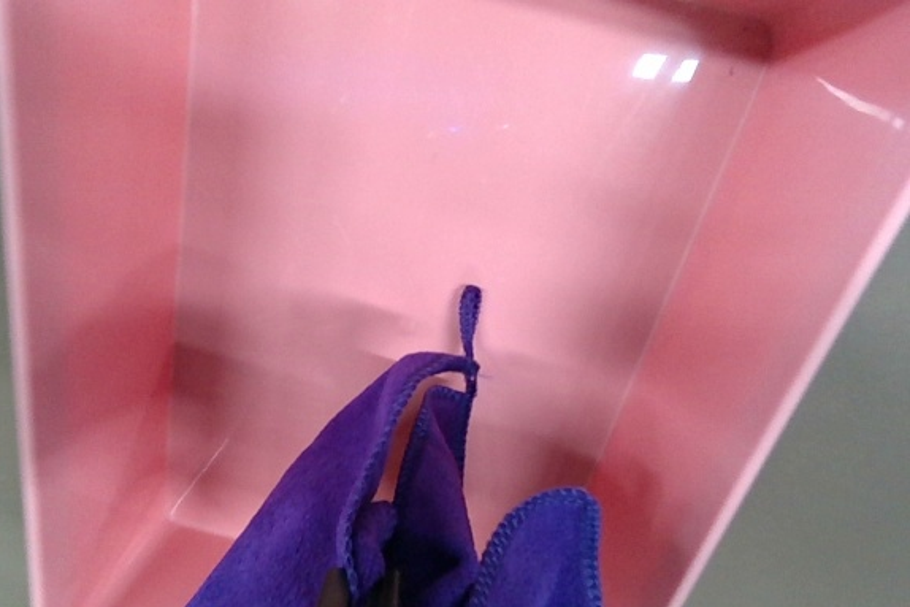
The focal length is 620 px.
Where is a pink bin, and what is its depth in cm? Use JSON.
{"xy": [260, 194], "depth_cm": 26.5}
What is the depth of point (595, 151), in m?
0.249
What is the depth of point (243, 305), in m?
0.287
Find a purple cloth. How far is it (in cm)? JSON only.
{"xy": [523, 601], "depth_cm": 17.4}
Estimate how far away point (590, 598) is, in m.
0.177
